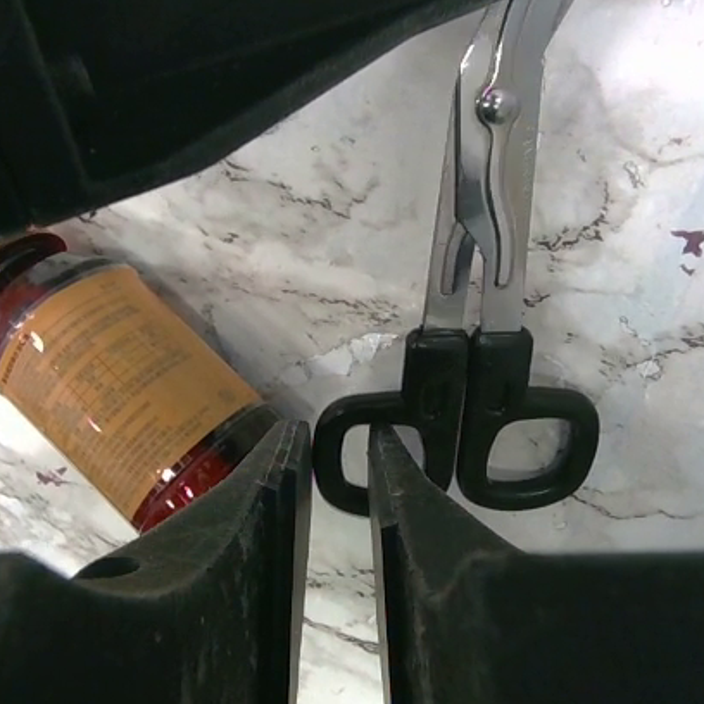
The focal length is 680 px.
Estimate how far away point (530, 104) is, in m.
0.110
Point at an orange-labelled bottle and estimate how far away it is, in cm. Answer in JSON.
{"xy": [90, 356], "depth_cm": 15.2}
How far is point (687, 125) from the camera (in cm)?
13.4
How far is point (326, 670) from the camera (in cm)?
19.9
